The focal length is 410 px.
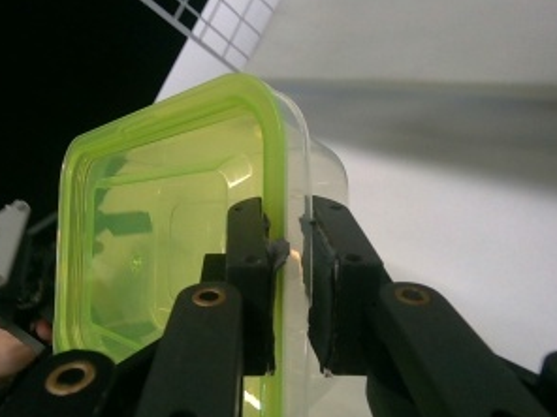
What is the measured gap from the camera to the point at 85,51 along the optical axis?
101.6cm

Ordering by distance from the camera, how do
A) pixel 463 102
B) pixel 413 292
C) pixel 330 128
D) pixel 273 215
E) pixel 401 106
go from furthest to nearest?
pixel 330 128 > pixel 401 106 > pixel 463 102 > pixel 273 215 > pixel 413 292

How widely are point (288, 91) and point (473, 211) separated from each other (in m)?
0.18

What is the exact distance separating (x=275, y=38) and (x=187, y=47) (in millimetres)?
213

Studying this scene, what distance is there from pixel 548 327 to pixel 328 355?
123mm

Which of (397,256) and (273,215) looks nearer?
(273,215)

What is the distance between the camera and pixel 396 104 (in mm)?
249

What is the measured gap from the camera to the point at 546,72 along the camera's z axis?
18.1 centimetres

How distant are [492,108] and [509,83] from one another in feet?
0.06

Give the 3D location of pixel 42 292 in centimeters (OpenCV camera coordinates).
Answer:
(-17.3, 6.1, 28.7)

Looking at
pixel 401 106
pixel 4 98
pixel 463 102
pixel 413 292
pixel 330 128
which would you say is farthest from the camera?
pixel 4 98

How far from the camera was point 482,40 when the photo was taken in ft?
0.68

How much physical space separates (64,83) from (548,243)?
3.670 feet

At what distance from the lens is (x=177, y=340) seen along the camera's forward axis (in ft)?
0.20

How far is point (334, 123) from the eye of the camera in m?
0.28

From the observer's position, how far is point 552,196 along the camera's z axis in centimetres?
17.6

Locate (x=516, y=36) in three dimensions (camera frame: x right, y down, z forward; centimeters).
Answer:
(11.0, -8.0, 19.6)

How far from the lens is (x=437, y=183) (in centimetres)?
21.3

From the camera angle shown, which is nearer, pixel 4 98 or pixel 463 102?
pixel 463 102

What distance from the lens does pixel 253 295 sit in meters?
0.08

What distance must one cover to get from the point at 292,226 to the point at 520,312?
0.12 m

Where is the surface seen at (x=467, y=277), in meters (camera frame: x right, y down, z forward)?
(0.083, 0.030, 0.187)

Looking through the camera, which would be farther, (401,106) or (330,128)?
(330,128)
